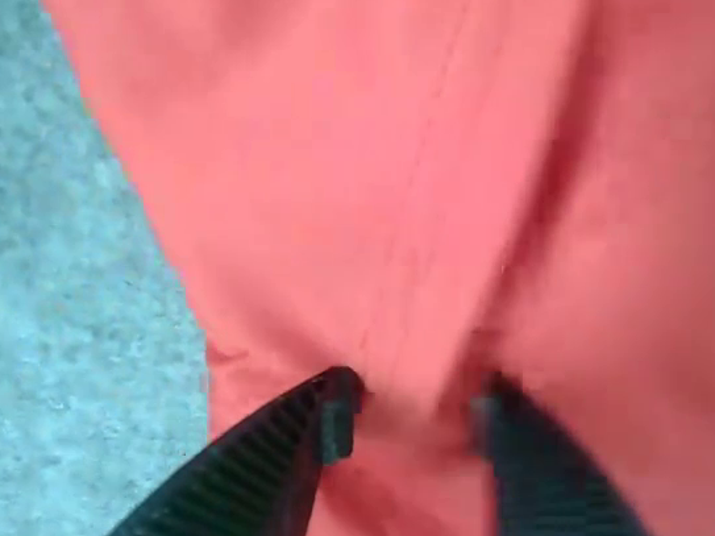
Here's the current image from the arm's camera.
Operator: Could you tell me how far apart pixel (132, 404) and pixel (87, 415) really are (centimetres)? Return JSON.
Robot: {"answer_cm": 1.3}
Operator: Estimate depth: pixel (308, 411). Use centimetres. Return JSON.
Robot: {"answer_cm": 11.6}
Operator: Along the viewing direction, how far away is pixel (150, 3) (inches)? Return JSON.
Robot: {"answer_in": 4.3}
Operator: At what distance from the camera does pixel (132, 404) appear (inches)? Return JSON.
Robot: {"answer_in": 5.9}
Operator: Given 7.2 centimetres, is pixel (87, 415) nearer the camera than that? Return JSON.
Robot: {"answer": false}
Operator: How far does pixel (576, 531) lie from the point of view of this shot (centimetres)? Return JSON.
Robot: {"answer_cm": 8.2}
